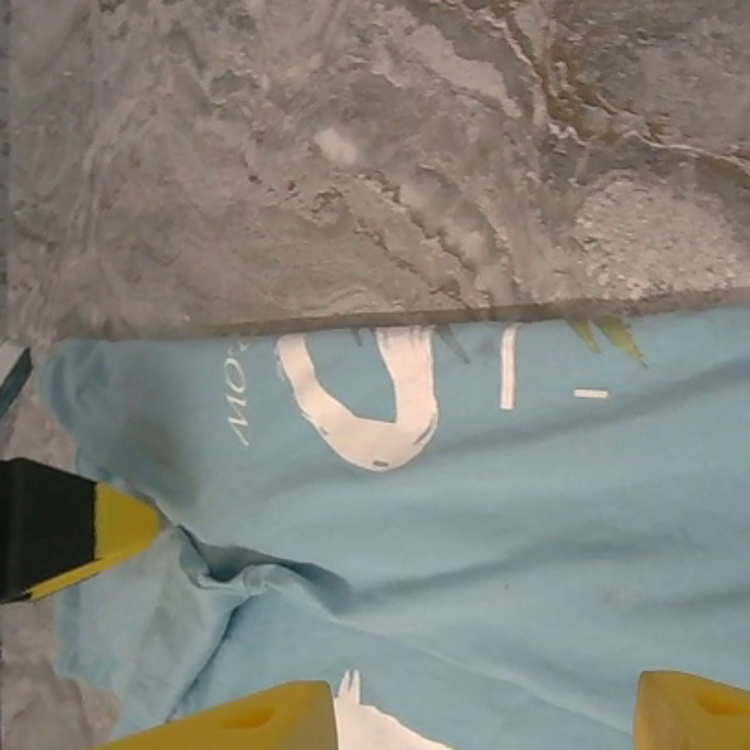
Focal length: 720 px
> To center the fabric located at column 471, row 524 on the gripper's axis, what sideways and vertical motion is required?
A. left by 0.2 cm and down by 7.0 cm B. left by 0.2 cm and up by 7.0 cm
A
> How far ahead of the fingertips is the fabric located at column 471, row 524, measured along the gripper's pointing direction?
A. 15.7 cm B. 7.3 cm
A
